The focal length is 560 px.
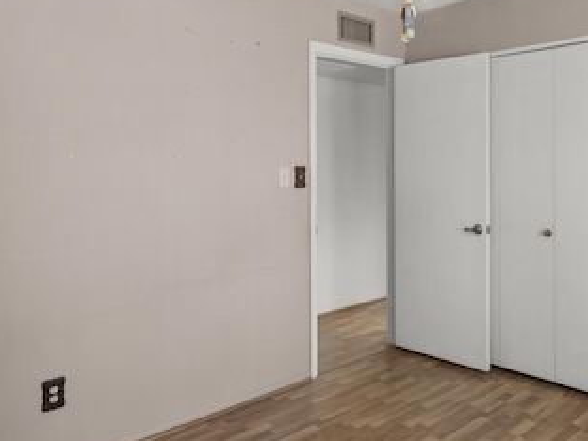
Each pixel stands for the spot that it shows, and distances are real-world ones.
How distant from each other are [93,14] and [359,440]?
233 centimetres

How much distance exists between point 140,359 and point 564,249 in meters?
2.32

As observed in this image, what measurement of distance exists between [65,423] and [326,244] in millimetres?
2776

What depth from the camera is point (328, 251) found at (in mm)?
5086

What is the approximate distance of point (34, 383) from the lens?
2.60 metres

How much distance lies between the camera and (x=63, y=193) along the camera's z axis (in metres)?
2.59

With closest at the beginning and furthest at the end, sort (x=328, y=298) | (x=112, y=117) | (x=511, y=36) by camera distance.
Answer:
(x=112, y=117) < (x=511, y=36) < (x=328, y=298)

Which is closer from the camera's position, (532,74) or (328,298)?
(532,74)

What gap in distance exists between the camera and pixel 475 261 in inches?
134

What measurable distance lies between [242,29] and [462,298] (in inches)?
83.6

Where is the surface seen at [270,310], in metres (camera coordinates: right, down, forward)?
(-0.11, 0.50, 3.31)

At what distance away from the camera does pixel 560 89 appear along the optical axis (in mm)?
2940

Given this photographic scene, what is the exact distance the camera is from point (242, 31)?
306 cm

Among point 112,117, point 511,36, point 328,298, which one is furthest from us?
point 328,298

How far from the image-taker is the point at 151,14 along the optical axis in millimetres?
2755

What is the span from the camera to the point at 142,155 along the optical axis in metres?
2.78

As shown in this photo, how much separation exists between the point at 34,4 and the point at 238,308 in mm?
1746

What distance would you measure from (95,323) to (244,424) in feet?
2.97

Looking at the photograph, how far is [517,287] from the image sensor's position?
3.29 metres

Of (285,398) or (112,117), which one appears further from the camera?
(285,398)

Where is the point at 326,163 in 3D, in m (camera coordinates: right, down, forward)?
(0.32, -0.53, 5.00)

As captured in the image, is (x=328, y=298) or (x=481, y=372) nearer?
(x=481, y=372)

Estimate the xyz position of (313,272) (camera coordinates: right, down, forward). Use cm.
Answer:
(14, 31, 347)
